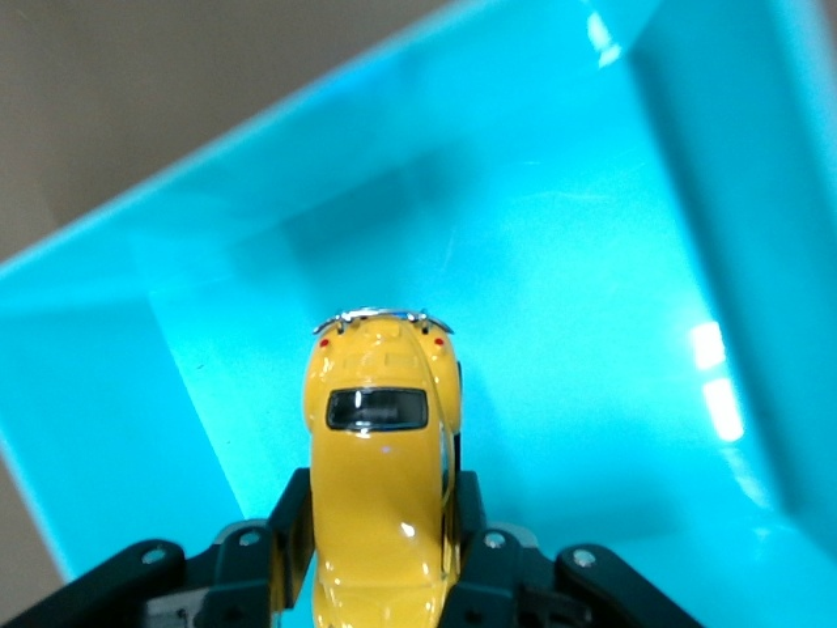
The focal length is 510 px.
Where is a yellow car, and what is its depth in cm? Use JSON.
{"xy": [382, 402], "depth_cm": 13.0}
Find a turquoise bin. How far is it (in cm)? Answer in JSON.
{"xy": [589, 179], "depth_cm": 22.8}
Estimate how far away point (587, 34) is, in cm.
19.1
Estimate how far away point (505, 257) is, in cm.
24.5
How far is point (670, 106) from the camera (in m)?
0.197
